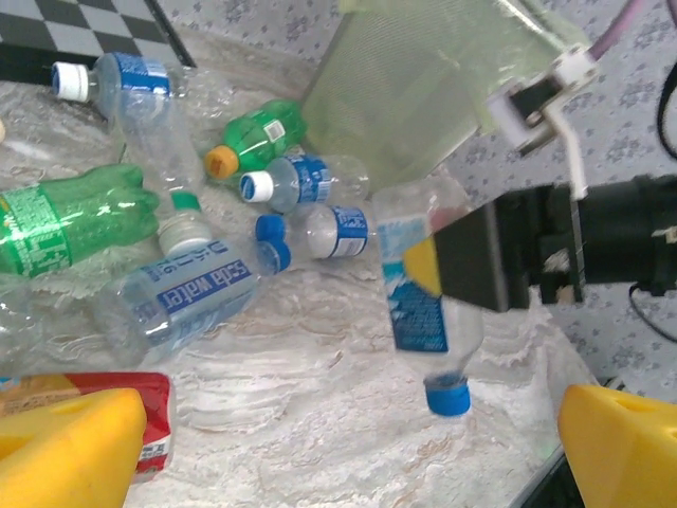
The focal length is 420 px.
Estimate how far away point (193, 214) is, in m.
0.341
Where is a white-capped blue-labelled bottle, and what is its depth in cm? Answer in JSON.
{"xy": [292, 180], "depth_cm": 42.7}
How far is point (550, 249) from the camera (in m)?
0.204
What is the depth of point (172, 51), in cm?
46.3
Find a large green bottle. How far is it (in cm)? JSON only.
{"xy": [57, 221], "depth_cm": 26.4}
